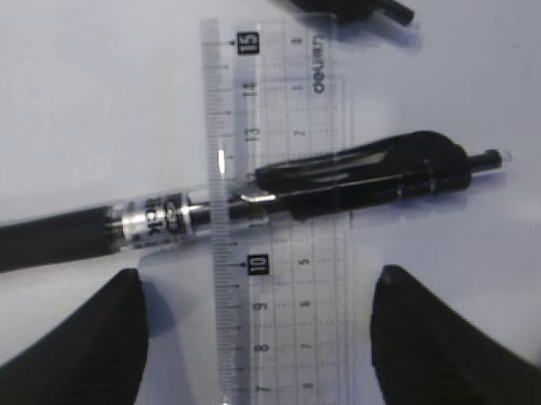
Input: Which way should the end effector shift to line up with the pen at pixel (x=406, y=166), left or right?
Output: Right
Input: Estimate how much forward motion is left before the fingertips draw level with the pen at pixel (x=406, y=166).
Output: 0.7 cm
